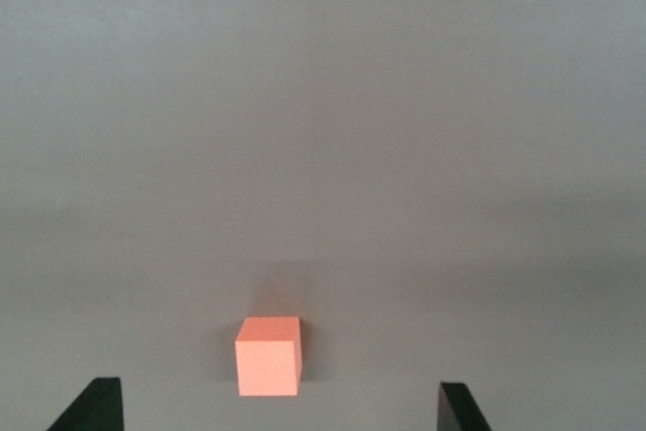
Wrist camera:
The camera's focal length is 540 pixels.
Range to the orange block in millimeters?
550 mm

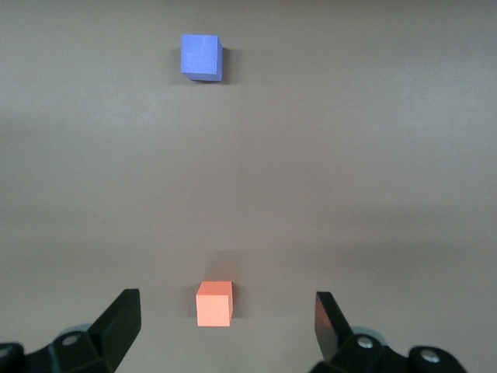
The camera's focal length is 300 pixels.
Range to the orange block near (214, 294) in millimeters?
550 mm

